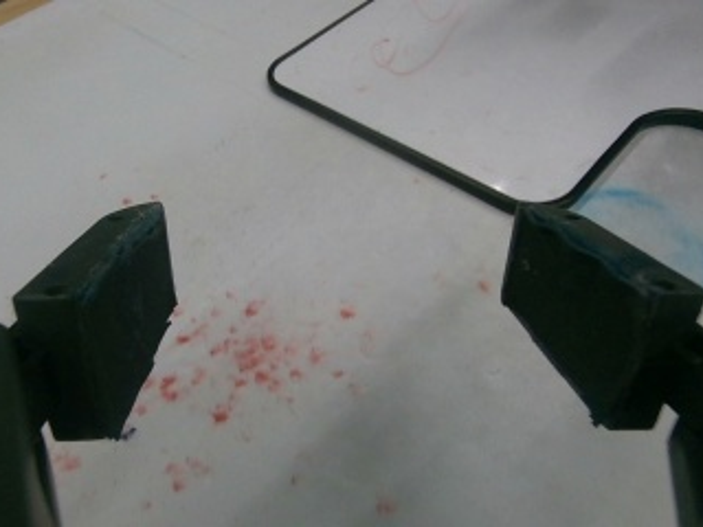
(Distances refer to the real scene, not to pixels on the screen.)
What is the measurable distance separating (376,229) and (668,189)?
10.5 centimetres

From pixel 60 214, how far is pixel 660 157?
24.2 cm

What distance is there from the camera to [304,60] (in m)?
0.24

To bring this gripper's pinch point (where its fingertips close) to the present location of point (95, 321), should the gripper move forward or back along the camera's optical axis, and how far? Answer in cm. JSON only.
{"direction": "back", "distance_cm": 3.7}

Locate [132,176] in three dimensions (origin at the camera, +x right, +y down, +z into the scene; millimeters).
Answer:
(-98, -39, 205)

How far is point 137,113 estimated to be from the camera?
0.767ft

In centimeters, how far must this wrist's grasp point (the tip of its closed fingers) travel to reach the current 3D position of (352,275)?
5.9

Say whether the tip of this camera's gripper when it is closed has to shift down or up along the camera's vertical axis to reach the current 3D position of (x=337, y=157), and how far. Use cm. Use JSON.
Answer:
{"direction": "up", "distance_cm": 4.0}

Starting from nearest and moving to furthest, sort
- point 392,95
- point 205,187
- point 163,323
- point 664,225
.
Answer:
point 163,323, point 664,225, point 205,187, point 392,95

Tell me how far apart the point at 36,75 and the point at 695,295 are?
325 millimetres

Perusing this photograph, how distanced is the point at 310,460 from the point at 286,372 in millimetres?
27

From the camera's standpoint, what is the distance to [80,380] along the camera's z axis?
0.07m

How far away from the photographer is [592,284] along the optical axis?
0.279ft

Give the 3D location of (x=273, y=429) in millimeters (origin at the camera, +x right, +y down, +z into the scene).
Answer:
(-23, 48, 136)

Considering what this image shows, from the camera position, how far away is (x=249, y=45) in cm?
26.3

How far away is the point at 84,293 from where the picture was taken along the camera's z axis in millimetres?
69

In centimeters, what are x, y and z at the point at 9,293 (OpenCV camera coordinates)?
(-13.1, 1.1, 17.2)

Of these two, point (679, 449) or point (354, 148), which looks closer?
point (679, 449)

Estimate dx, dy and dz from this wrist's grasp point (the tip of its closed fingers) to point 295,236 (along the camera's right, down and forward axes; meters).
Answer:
(-0.018, -0.006, 0.071)

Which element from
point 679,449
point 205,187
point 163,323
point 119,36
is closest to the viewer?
point 679,449

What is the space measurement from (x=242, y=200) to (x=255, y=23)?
14.5 cm

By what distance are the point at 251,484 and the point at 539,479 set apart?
0.07 meters

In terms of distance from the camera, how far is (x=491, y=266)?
0.540 ft

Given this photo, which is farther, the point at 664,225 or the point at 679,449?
the point at 664,225

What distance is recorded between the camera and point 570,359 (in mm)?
91

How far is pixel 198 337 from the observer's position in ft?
0.51

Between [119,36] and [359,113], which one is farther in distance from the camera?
[119,36]
